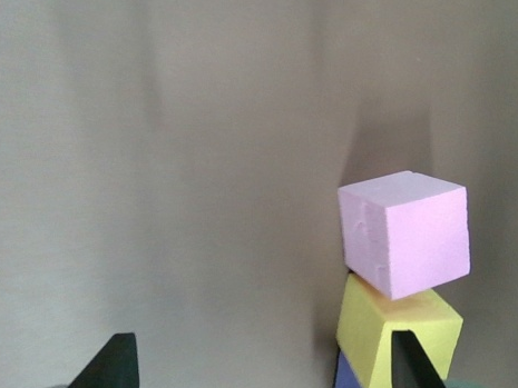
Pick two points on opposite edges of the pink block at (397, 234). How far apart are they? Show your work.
Physical span ≈ 8.1 cm
Opposite edges: (344, 241), (467, 227)
Span in pixels = sqrt((467 - 344)^2 + (241 - 227)^2) = 124 px
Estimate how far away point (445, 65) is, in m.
0.303
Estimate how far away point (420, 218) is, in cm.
25.0
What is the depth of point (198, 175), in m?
0.256
